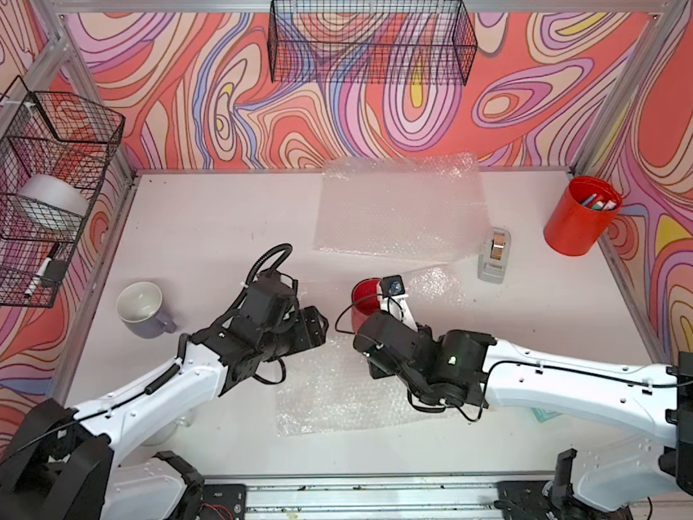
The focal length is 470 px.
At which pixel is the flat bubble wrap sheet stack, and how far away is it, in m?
(434, 202), 1.147 m
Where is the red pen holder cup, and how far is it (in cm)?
(578, 223), 98.8 cm
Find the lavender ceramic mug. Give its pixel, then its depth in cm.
(144, 318), 87.3 cm
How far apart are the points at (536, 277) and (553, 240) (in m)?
0.124
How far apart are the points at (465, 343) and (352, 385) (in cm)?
36.9
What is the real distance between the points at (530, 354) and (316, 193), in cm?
73.1
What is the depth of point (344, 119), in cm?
115.7
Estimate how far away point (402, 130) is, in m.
1.185
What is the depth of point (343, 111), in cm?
113.6
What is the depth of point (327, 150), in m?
1.228
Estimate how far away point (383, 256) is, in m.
1.055
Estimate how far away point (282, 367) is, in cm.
75.7
